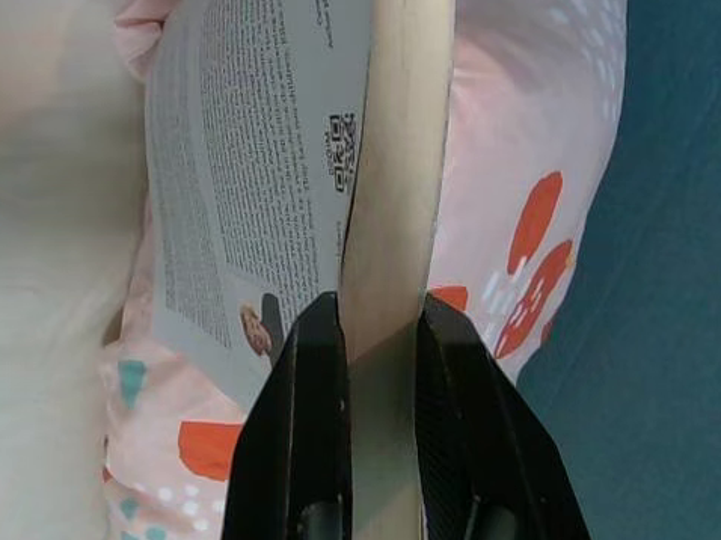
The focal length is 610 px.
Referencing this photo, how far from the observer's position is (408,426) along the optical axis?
3.84 inches

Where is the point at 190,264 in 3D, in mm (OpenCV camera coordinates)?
(-63, -2, 222)

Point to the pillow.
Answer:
(533, 223)

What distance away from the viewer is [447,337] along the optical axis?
89mm

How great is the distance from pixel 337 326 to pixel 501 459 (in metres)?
0.030

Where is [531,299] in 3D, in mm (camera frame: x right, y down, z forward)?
(127, 21, 465)

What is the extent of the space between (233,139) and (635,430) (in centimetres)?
55.0

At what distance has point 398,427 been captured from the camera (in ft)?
0.318

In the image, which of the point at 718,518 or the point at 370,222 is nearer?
the point at 370,222

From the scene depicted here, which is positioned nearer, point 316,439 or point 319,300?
point 316,439

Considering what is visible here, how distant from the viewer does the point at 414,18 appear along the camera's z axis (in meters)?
0.095

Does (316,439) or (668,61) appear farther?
(668,61)

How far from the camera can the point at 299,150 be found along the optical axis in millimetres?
138

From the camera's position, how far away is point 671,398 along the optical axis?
1.844 feet

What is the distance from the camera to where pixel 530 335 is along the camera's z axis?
53.0cm

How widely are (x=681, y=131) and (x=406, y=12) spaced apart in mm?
492

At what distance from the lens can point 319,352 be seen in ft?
0.278

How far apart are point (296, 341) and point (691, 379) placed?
0.549 metres
